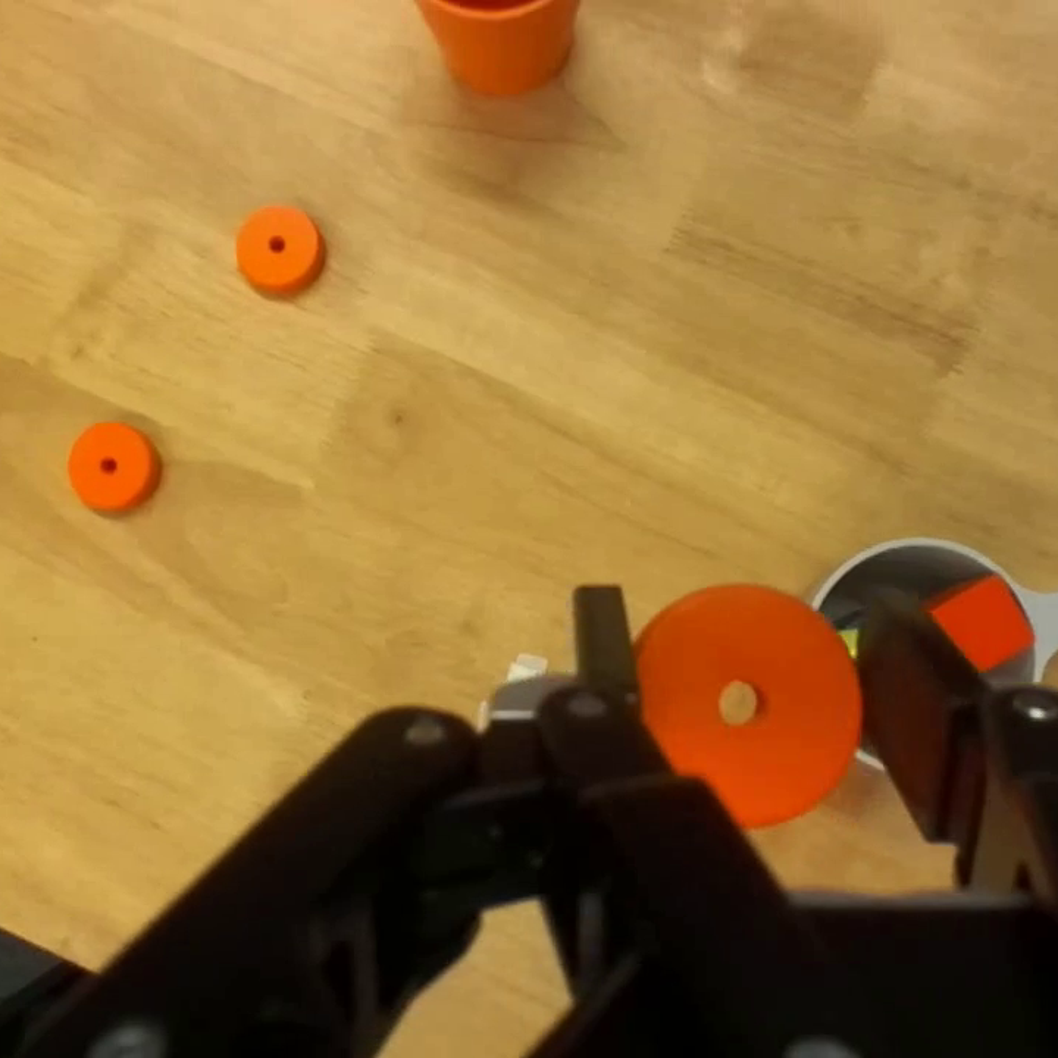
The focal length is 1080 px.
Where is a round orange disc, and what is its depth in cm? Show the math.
Pixel: (113, 468)
Opposite edges: (68, 467), (159, 467)
Apparent size = 159 - 68 = 91 px
Actual size ~ 3.9 cm
Depth = focal length * actual size / apparent size = 1080 * 3.9 / 91 = 46.3 cm
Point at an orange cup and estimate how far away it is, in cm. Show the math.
Pixel: (492, 49)
Opposite edges: (440, 47), (569, 47)
Apparent size = 569 - 440 = 129 px
Actual size ~ 5.3 cm
Depth = focal length * actual size / apparent size = 1080 * 5.3 / 129 = 44.4 cm
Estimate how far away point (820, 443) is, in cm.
45.5
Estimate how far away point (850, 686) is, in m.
0.164
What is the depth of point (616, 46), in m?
0.466
